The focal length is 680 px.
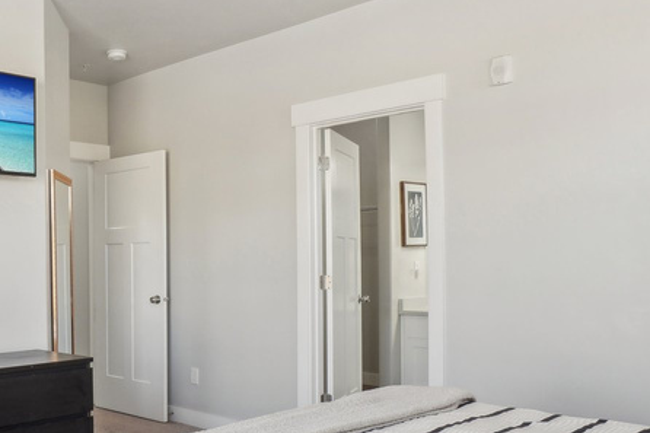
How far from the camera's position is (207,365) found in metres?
4.55

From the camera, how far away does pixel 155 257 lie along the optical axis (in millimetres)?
4771

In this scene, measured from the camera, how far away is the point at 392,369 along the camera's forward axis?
566 centimetres

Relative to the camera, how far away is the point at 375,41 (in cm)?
401

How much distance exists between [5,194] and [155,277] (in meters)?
1.66

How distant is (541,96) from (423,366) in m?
2.33

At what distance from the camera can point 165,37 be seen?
4.27 meters

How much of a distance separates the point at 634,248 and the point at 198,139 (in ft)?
8.70

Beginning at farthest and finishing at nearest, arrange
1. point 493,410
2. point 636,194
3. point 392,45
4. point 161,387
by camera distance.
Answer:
point 161,387
point 392,45
point 636,194
point 493,410

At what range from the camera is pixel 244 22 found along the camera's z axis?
4.17m

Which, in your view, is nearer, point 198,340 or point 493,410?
point 493,410

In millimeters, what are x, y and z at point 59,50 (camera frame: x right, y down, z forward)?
(-1527, -954, 3788)

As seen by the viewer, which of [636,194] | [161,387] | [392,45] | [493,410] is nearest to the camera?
[493,410]

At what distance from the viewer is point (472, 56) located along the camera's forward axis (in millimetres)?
3717

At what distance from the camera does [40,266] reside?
336 cm

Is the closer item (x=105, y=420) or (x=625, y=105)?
(x=625, y=105)

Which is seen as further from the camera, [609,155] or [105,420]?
[105,420]

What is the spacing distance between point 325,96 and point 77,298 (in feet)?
8.24

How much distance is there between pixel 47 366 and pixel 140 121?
2626 millimetres

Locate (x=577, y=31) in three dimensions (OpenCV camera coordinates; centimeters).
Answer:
(107, -80, 347)

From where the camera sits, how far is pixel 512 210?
357 centimetres

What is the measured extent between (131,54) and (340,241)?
186 centimetres

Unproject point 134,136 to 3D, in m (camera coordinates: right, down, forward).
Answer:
(-1.44, -0.60, 5.02)
